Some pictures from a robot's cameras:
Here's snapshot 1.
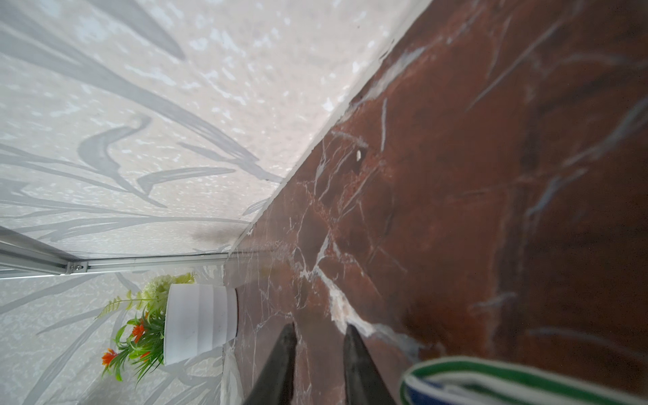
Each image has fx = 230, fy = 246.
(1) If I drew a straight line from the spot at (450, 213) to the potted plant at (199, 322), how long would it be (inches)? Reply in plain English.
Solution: Close to 17.6 inches.
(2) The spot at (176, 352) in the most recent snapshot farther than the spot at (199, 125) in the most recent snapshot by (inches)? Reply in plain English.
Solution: My estimate is 7.5 inches.
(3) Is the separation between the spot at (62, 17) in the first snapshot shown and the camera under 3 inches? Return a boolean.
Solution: false
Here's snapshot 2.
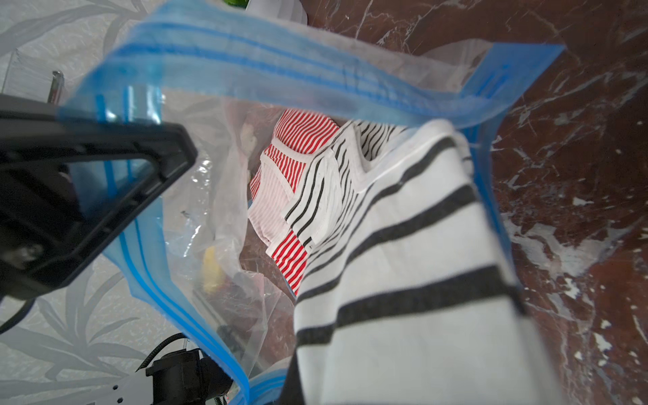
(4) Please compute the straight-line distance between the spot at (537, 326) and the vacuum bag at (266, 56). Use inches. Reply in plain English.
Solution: I get 9.6 inches.
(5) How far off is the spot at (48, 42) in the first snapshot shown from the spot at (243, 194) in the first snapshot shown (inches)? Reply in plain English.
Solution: About 8.7 inches.
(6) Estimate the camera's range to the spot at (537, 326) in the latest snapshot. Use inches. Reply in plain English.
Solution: Looks like 6.7 inches.
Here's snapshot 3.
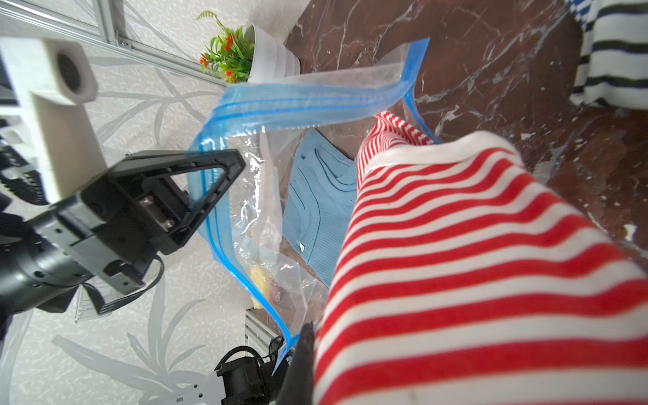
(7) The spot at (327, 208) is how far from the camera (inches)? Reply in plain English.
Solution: I'd estimate 14.9 inches.
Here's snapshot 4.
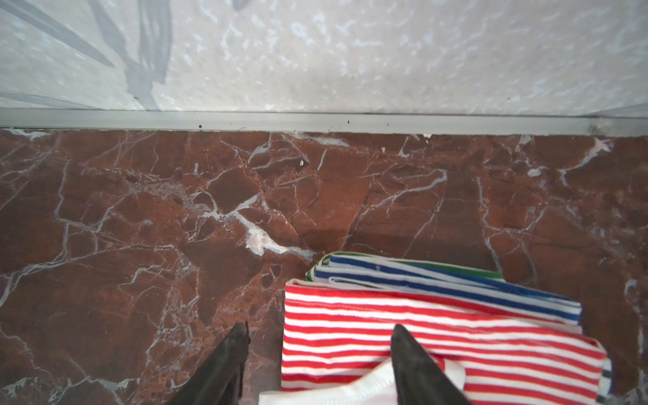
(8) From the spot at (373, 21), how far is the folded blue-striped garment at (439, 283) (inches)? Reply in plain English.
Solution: About 7.4 inches apart.
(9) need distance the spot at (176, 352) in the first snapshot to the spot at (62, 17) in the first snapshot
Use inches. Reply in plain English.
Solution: ~16.8 inches
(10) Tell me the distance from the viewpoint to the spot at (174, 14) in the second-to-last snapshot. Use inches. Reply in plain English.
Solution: It's about 22.3 inches away.
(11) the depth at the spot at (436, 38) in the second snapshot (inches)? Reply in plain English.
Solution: It's 10.0 inches away.
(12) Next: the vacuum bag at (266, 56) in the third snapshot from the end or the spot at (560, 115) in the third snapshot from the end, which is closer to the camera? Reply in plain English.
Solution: The vacuum bag at (266, 56) in the third snapshot from the end is nearer the lens.
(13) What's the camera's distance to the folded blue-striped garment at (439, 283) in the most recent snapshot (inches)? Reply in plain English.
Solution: The camera is 7.1 inches from the folded blue-striped garment at (439, 283) in the most recent snapshot.
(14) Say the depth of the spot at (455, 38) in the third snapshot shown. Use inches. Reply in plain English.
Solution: Maybe 9.9 inches.
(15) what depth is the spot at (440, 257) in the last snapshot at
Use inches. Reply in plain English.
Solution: Roughly 8.0 inches.
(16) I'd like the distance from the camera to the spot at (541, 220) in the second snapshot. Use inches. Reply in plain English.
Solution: I'd estimate 7.0 inches.
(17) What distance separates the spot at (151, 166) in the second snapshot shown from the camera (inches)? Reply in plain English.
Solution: I'd estimate 3.6 inches.
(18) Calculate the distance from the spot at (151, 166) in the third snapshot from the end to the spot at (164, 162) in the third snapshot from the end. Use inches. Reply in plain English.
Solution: Estimated: 0.2 inches.
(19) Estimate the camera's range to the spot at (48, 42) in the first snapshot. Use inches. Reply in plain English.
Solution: That's 4.7 inches.
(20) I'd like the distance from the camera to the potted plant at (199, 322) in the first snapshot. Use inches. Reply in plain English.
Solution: 15.5 inches, roughly.
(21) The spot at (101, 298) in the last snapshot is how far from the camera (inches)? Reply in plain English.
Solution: It's 8.1 inches away.
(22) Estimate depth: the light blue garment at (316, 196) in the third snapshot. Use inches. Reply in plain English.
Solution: Around 15.8 inches.
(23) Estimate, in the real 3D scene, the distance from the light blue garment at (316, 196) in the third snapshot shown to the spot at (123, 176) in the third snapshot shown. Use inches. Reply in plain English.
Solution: Roughly 11.2 inches.
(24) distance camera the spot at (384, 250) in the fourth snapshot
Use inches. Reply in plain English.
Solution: Close to 8.1 inches.
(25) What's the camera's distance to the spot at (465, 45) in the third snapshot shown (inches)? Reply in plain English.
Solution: Somewhere near 9.6 inches.
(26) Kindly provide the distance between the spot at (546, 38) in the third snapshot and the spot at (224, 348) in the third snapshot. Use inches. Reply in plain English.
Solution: Approximately 35.1 inches.
